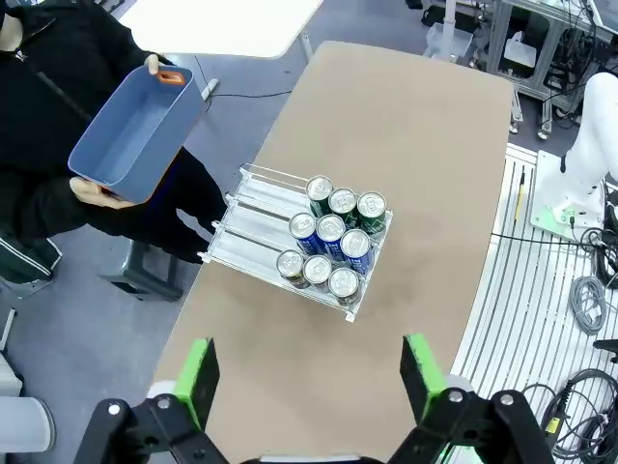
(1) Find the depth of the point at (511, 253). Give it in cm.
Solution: I'd say 78.3 cm.
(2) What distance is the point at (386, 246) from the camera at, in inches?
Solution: It's 28.5 in away.
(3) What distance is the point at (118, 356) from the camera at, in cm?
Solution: That's 169.8 cm.
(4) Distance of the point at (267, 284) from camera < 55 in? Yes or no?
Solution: yes
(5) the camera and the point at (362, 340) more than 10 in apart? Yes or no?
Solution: yes
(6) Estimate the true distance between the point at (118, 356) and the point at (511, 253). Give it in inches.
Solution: About 77.4 in apart.
